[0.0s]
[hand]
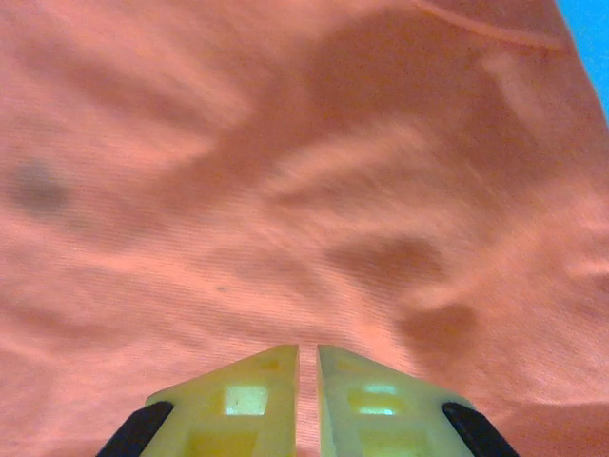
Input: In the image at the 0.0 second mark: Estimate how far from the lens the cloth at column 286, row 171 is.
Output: 113 millimetres
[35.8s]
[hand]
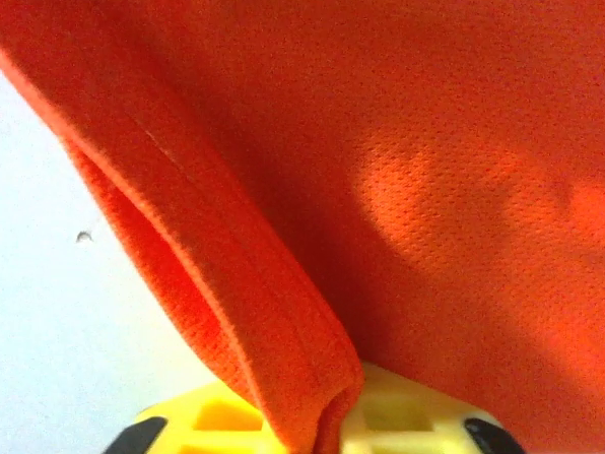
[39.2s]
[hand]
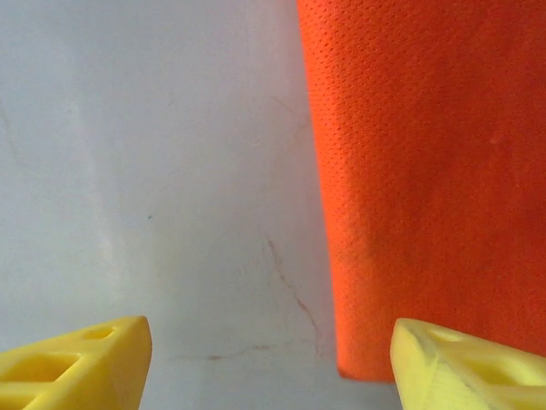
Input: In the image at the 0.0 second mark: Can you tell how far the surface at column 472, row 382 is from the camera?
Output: 127 millimetres
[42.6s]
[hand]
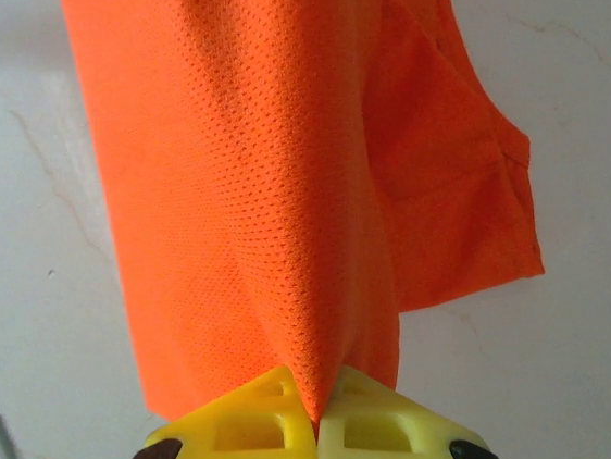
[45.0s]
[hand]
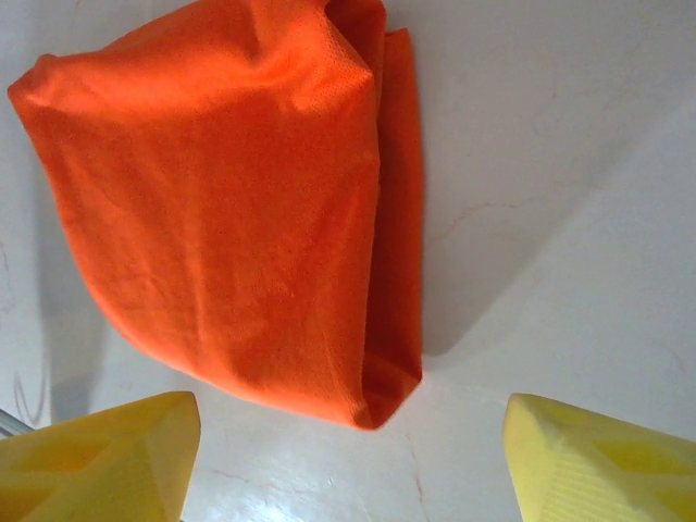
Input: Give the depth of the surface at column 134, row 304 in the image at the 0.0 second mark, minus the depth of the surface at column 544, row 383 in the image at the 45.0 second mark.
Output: -38 millimetres
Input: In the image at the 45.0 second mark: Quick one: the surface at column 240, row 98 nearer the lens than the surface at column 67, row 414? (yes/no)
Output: Yes
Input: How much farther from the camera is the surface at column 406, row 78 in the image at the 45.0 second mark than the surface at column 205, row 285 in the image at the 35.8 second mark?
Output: 124 millimetres
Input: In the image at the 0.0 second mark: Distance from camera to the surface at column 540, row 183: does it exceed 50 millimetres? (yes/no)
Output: Yes
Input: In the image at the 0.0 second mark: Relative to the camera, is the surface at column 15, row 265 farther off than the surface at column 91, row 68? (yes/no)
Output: Yes
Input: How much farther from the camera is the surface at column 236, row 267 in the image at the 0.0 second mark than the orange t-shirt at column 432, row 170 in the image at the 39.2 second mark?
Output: 28 millimetres
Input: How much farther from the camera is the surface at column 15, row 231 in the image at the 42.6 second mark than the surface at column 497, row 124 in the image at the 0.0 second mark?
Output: 134 millimetres
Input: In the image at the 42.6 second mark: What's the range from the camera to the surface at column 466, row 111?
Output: 223 millimetres
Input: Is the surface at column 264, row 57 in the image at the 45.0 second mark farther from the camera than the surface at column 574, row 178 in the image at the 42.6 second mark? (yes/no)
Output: No
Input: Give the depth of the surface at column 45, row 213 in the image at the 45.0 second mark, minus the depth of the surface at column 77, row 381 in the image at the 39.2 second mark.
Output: 329 millimetres
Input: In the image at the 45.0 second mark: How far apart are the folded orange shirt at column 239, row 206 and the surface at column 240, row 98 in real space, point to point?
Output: 47 millimetres
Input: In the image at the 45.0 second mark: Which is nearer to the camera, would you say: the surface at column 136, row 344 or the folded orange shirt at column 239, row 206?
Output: The folded orange shirt at column 239, row 206
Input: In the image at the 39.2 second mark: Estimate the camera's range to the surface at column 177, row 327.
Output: 115 millimetres
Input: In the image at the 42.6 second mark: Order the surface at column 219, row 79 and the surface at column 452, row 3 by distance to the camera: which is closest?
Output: The surface at column 219, row 79
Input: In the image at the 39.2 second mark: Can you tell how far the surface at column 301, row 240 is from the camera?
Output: 110 millimetres
